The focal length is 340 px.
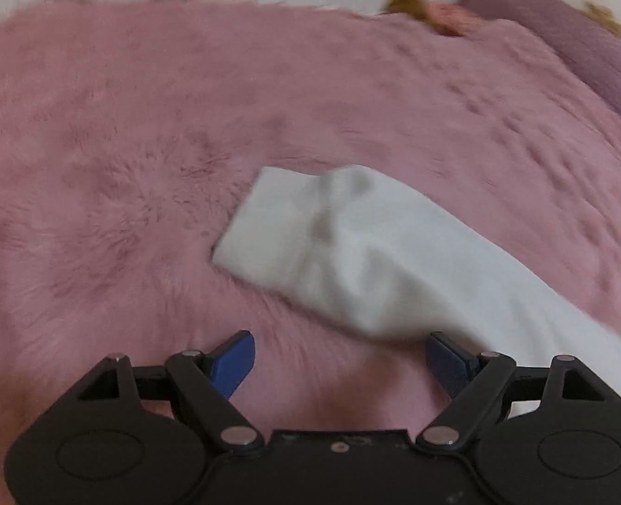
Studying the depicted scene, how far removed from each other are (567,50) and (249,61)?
1553mm

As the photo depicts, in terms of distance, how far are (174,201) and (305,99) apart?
19.1 cm

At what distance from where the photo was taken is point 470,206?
293mm

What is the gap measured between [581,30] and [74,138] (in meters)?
1.89

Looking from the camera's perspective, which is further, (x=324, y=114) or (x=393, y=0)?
(x=393, y=0)

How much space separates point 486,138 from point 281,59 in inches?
11.14

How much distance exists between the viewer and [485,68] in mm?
685

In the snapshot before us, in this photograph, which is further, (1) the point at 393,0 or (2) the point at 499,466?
(1) the point at 393,0

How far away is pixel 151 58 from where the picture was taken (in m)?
0.32

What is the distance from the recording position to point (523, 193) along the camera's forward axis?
0.34 m

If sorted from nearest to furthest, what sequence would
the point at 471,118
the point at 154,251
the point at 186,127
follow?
the point at 154,251 → the point at 186,127 → the point at 471,118

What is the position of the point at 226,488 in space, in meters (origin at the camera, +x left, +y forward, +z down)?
(0.015, 0.048, 0.040)

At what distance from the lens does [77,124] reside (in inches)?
9.29

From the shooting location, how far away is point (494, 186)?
331 millimetres

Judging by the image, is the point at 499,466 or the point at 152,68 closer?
the point at 499,466

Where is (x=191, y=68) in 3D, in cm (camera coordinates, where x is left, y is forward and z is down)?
(13.1, 32.5, -19.6)

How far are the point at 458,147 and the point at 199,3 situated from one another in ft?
1.63

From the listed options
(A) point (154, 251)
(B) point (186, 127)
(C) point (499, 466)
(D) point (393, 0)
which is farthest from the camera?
(D) point (393, 0)

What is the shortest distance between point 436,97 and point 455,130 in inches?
3.39

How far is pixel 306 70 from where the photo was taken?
38.4cm

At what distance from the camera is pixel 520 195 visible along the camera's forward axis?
1.109 ft

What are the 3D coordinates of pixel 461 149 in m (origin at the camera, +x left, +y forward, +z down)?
(-0.170, 0.361, -0.119)

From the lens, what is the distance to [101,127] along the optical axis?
0.24 metres
